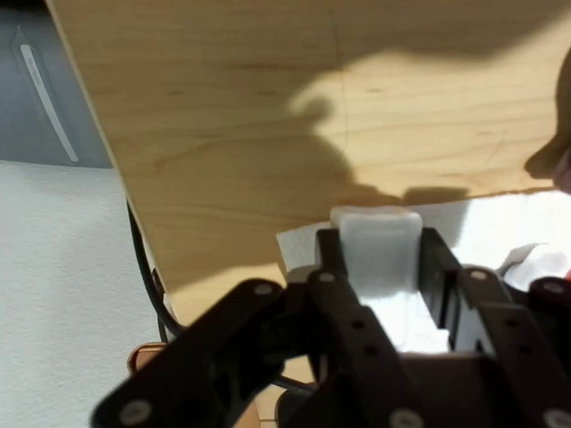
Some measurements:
> Seen from the camera, which is farther off, the spot at x=294, y=40 or the spot at x=399, y=125?
I'd go with the spot at x=399, y=125.
> Seen from the camera, which is farther off, the spot at x=328, y=191 or the spot at x=146, y=109?
I'd go with the spot at x=328, y=191.
> Seen from the camera, which is farther off, the spot at x=198, y=232 or the spot at x=339, y=306?
I'd go with the spot at x=198, y=232.
> How far is the spot at x=341, y=56 from me, looking through this camera?
Estimated at 125 millimetres.
> How far would I have to move to get from the spot at x=339, y=306 to the spot at x=328, y=191 in a straight line?
Somewhere around 70 millimetres.
> Please determine how far apart the spot at x=146, y=109 and the spot at x=294, y=40 are.
They're about 52 millimetres apart.
